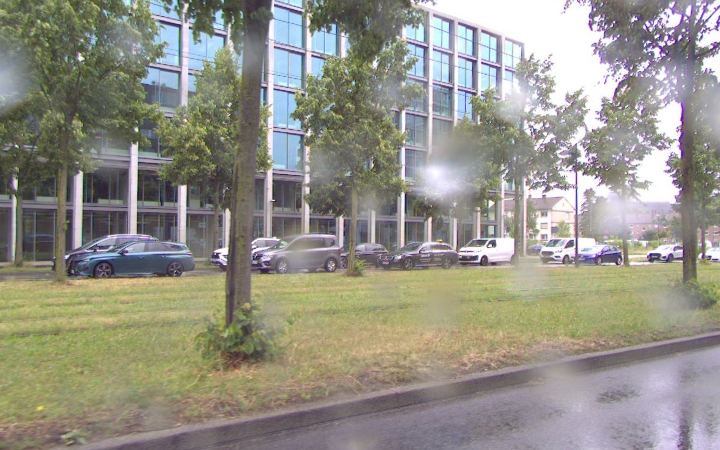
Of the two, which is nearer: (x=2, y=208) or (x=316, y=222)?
(x=2, y=208)

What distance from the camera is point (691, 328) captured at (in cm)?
868

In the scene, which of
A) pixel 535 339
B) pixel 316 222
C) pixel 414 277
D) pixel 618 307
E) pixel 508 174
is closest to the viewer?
pixel 535 339

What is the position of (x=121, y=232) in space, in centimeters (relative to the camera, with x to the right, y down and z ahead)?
(-1796, 57, 3845)

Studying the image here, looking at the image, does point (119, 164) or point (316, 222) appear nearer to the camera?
point (119, 164)

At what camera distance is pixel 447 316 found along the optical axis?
9117 mm

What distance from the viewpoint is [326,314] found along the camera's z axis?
916 cm

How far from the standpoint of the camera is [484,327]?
8.09 metres

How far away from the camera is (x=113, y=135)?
1513cm

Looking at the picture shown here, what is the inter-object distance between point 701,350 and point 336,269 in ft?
46.7

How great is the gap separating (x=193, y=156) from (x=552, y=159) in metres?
18.3

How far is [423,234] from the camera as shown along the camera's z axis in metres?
55.8

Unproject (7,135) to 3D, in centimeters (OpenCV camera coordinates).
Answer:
(-1651, -405, 2331)

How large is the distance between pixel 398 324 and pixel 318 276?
10096mm

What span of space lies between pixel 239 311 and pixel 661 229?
64792 millimetres

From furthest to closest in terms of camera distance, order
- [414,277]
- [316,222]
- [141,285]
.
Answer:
[316,222] → [414,277] → [141,285]

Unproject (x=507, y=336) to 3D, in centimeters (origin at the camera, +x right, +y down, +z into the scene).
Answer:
(194, 142, 736)

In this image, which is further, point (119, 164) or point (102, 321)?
point (119, 164)

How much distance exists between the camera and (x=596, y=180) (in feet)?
108

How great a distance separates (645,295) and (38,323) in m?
13.5

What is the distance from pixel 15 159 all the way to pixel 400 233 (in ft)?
119

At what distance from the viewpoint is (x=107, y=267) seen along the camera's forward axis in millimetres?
18675

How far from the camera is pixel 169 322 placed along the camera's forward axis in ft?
26.8
